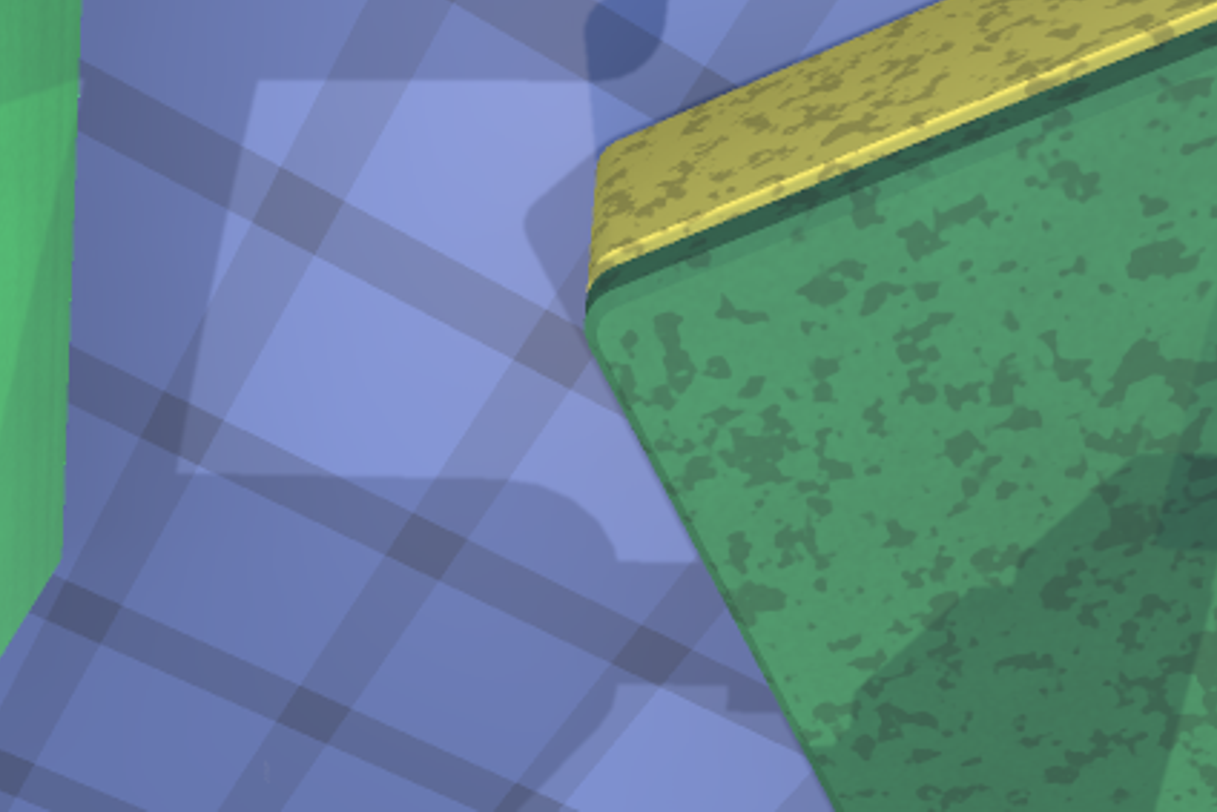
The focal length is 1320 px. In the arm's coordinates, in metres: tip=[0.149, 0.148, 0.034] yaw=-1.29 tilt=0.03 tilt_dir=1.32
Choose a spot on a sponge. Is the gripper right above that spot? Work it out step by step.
Sponge: at (1089, 337)
Spot straight below the gripper: (515, 303)
Gap right in the image ≈ 0.045 m
Gap up in the image ≈ 0.016 m, after correcting for the viewing angle (in raw pixels, the point is below the landing spot)
Image right, in the arm's axes = (cos(yaw), sin(yaw)) = (cos(-1.29), sin(-1.29)) = (0.277, -0.961)
Image up, in the arm's axes = (-sin(yaw), cos(yaw)) = (0.961, 0.277)
Move = gap right * image right + gap up * image up = 0.045 * (0.277, -0.961) + 0.016 * (0.961, 0.277) = (0.028, -0.039) m
New position = tip + move = (0.149, 0.148) + (0.028, -0.039) = (0.177, 0.109) m
Distance to move = sqrt(0.028^2 + (-0.039)^2) = 0.048 m
Lined up (within 0.02 m)? 0.048 >= 0.02, so no
